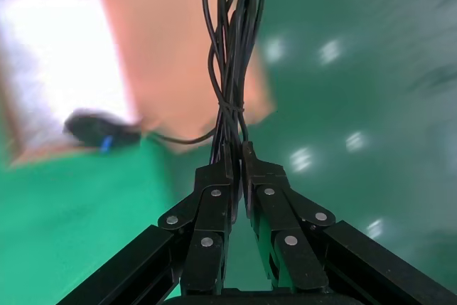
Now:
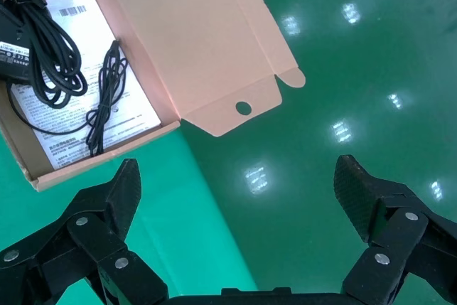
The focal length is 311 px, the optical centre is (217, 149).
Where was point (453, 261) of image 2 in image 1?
on the gripper
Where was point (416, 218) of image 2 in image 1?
on the gripper
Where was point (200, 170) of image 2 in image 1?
[166, 175]
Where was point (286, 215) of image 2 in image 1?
[235, 228]
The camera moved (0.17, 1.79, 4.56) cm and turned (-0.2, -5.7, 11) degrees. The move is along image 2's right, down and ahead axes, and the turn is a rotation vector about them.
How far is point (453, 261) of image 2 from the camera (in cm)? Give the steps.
Match in image 1: it moves with the camera, so can't triangulate
Depth by eye ≈ 9.2 cm
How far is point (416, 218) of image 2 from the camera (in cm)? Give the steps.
Match in image 1: it moves with the camera, so can't triangulate
Depth by eye ≈ 9.8 cm
